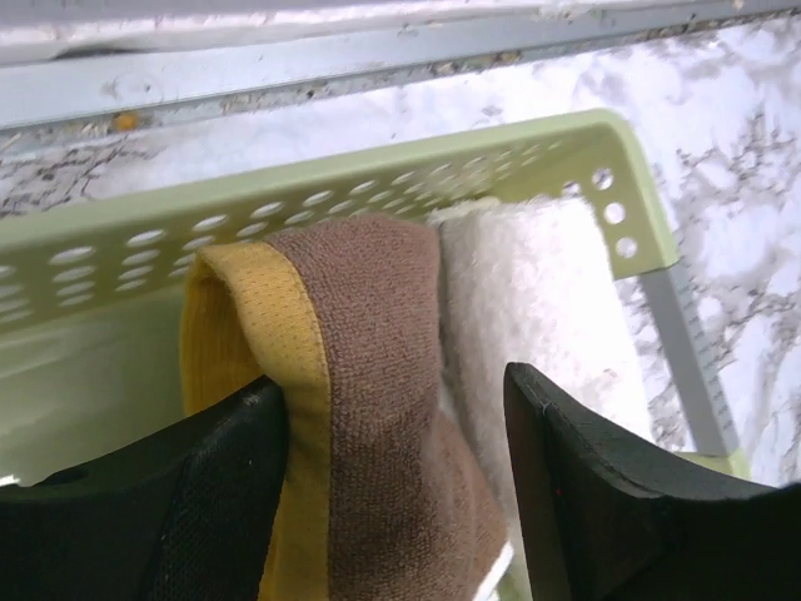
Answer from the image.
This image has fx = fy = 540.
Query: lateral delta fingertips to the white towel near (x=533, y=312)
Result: right 0.045 meters
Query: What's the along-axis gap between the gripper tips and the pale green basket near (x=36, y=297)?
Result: about 0.008 meters
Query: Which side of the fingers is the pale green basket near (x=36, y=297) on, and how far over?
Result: left 0.090 meters
